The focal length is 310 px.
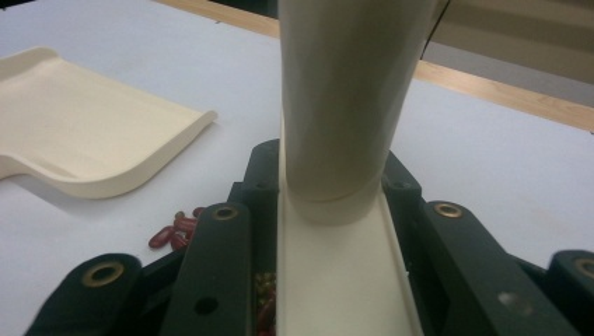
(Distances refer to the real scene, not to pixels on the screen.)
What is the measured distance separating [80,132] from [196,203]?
107mm

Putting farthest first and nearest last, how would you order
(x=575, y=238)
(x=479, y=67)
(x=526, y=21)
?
(x=479, y=67) > (x=526, y=21) > (x=575, y=238)

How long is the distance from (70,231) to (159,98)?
0.125m

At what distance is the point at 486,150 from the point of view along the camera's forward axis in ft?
0.772

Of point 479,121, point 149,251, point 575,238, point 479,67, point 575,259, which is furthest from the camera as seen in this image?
point 479,67

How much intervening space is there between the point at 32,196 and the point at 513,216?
284mm

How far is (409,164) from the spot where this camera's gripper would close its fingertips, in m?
0.125

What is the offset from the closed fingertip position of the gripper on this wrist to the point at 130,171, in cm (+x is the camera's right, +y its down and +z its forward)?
(-10.1, -0.7, 5.6)

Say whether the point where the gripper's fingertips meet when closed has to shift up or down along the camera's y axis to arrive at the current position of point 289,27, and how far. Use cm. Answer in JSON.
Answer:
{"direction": "up", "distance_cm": 3.5}

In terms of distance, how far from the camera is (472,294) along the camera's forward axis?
5.2 centimetres

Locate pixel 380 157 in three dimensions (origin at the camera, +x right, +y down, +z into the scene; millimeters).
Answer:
(21, -3, 77)

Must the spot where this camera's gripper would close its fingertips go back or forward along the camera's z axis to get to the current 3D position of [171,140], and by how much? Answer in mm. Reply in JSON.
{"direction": "forward", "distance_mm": 77}

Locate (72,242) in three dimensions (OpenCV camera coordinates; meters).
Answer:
(-0.112, 0.037, 0.151)

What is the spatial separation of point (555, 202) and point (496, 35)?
125.0cm

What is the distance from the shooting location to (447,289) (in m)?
0.061

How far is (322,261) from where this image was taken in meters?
0.074

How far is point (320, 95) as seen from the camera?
2.44 inches

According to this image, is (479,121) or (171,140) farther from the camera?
(479,121)

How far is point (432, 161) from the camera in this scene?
0.718 ft

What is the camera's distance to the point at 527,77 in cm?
121.0

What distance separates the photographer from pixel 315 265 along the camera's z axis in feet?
0.239

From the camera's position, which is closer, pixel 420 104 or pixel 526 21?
pixel 420 104

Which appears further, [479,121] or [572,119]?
[572,119]

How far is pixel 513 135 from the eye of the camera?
255 millimetres

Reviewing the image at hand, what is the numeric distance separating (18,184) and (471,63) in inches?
57.86

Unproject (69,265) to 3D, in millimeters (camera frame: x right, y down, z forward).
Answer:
(-107, 46, 143)

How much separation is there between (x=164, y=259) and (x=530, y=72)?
1531 mm
